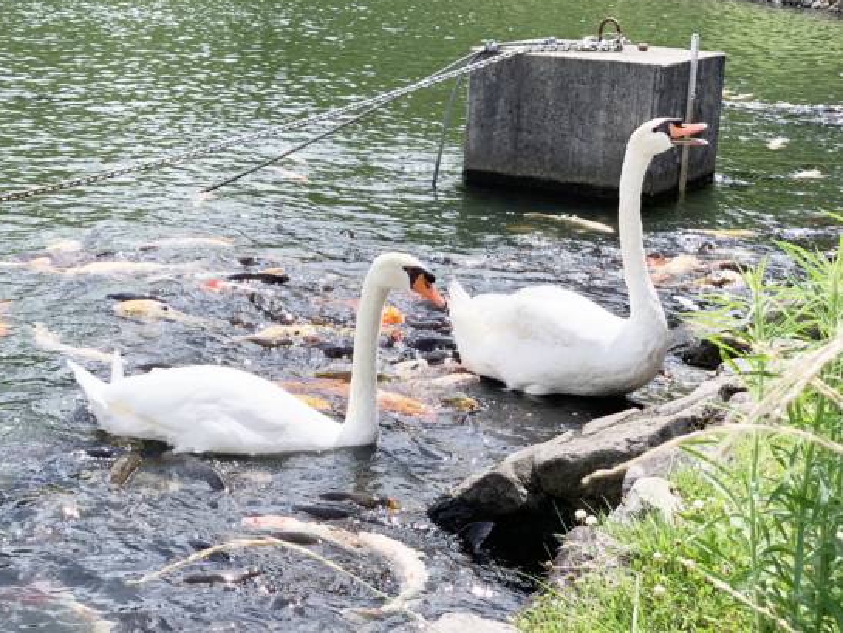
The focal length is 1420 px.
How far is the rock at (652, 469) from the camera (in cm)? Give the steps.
Opposite edges: (623, 478), (677, 456)
Real span ≈ 30.7 cm
Span in pixels = sqrt((677 - 623)^2 + (478 - 456)^2) = 58 px
Depth = focal length * real span / span in pixels = 1420 * 30.7 / 58 = 751.6 cm
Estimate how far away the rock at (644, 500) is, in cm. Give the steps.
Opposite edges: (617, 507), (681, 508)
Real span ≈ 31.1 cm
Span in pixels = sqrt((681 - 617)^2 + (508 - 507)^2) = 64 px
Depth = focal length * real span / span in pixels = 1420 * 31.1 / 64 = 690.0 cm
